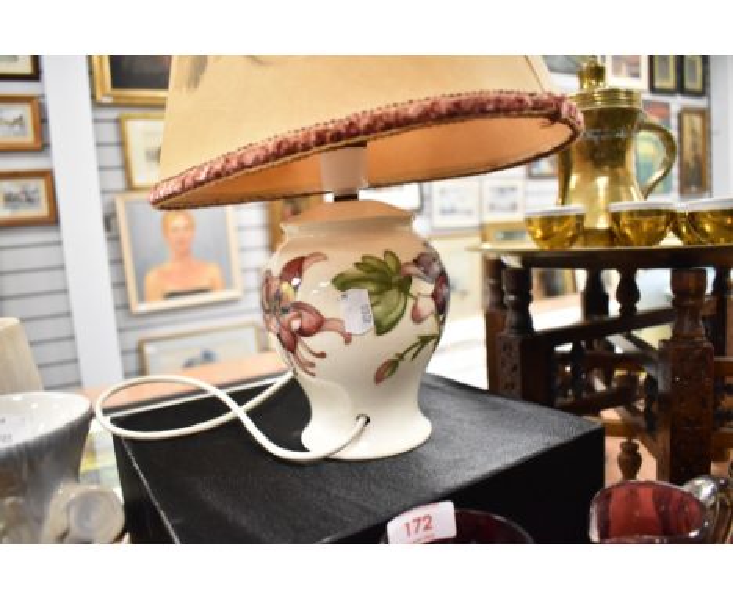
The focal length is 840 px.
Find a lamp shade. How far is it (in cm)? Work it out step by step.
Location: (342, 110)
Edge pixels: (163, 135), (574, 107)
Size in the image = √((574 - 163)² + (135 - 107)²) = 412 px
Real size ≈ 28.6 cm
Depth = focal length · real size / size in the image = 840 · 28.6 / 412 = 58.3 cm
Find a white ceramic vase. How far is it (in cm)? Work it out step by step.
Location: (356, 323)
Edge pixels: (343, 201), (371, 458)
Size in the image = √((371 - 343)² + (458 - 201)²) = 259 px
Real size ≈ 21.2 cm
Depth = focal length · real size / size in the image = 840 · 21.2 / 259 = 68.8 cm
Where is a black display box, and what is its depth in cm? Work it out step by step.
Location: (359, 493)
Edge pixels: (124, 483), (599, 464)
Size in the image = √((599 - 124)² + (483 - 464)²) = 475 px
Real size ≈ 39.2 cm
Depth = focal length · real size / size in the image = 840 · 39.2 / 475 = 69.3 cm
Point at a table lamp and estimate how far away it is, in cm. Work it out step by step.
Location: (351, 245)
Edge pixels: (351, 458), (354, 57)
Size in the image = √((354 - 351)² + (458 - 57)²) = 401 px
Real size ≈ 32.3 cm
Depth = focal length · real size / size in the image = 840 · 32.3 / 401 = 67.7 cm
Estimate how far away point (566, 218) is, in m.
0.894
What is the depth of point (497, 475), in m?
0.669
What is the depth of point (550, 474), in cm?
71.1
